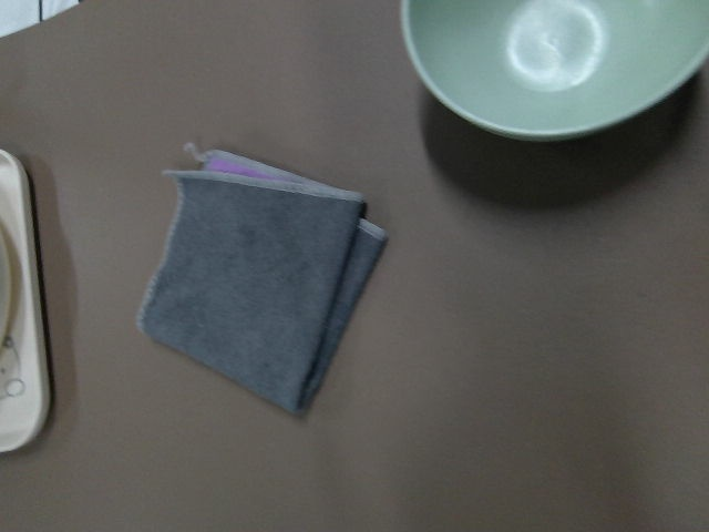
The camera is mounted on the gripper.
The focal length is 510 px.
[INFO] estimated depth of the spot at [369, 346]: 29 cm
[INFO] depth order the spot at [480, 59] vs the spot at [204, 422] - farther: the spot at [204, 422]
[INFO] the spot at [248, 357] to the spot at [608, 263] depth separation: 5 cm
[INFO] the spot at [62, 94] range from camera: 38 cm
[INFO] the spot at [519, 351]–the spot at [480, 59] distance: 15 cm
